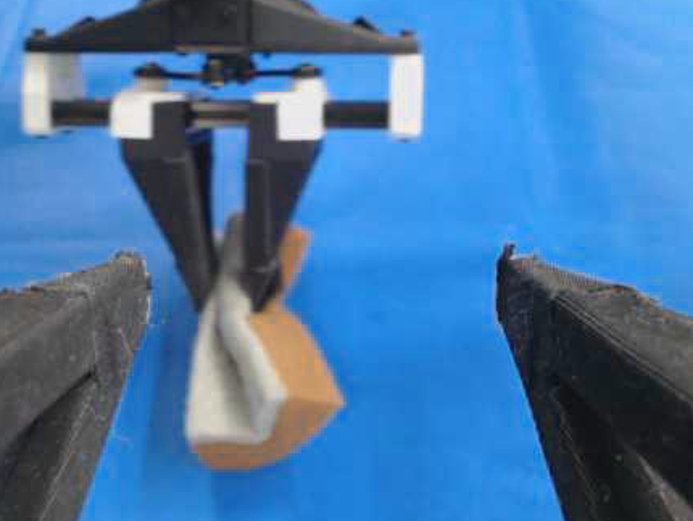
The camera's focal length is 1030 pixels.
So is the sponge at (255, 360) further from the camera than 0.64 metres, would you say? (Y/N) N
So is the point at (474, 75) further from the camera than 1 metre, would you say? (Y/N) N
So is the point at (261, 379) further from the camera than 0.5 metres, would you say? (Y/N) N
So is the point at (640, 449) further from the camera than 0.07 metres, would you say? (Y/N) Y
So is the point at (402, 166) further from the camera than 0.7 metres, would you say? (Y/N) N
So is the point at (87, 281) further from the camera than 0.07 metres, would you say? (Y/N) Y
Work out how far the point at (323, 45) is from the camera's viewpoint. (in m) About 0.336 metres
